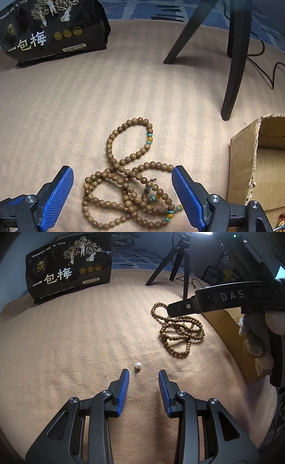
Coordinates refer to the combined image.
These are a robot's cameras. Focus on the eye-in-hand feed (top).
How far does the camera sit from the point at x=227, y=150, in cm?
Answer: Around 15.6 cm.
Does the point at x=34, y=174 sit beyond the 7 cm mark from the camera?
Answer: yes
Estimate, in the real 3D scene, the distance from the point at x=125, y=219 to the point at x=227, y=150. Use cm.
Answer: ~13.6 cm
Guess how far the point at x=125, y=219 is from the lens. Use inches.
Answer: Close to 5.0 in.
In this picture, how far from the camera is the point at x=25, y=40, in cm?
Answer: 20.8 cm, roughly.
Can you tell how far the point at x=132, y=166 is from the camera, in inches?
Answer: It's 6.1 in away.
